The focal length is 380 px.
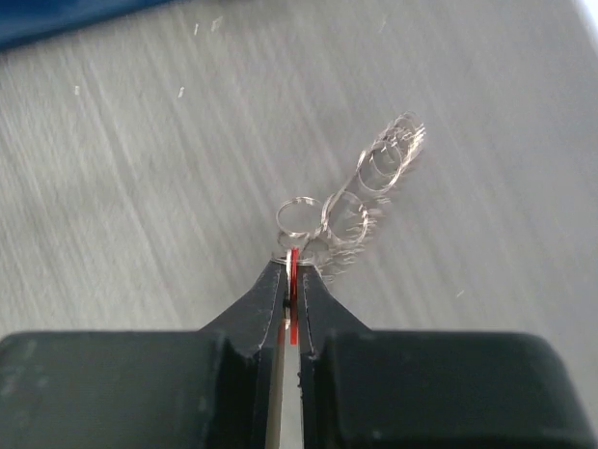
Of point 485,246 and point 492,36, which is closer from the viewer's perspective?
point 485,246

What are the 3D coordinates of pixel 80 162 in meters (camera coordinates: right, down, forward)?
(-0.155, -0.044, 0.265)

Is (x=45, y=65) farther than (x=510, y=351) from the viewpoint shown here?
Yes

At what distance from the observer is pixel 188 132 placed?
0.29m

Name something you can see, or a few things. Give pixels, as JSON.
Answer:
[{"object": "red key", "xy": [293, 302]}]

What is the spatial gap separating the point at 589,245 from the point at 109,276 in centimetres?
41.1

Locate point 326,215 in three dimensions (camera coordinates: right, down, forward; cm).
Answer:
(2.2, -0.7, 29.9)

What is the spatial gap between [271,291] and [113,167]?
0.21 meters

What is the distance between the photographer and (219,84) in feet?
0.98

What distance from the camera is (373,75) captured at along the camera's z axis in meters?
0.33

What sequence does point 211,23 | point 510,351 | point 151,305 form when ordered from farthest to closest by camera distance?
point 211,23, point 151,305, point 510,351

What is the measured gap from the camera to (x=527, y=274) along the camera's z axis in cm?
32.9

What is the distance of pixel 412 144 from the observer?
1.073 ft

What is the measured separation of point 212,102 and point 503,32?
0.30 m

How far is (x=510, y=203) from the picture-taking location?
33.8 centimetres

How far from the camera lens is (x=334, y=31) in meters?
0.33

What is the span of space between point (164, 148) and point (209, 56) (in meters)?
0.09

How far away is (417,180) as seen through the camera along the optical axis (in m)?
0.32
